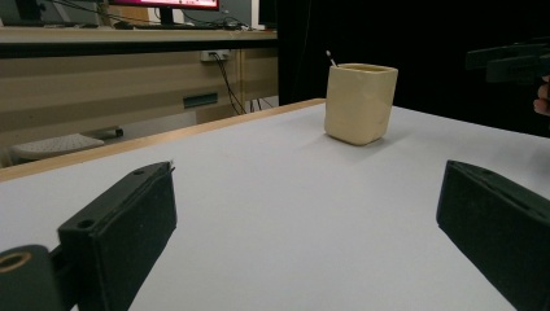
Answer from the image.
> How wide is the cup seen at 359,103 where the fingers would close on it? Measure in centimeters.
9.5
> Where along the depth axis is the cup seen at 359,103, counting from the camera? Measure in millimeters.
393
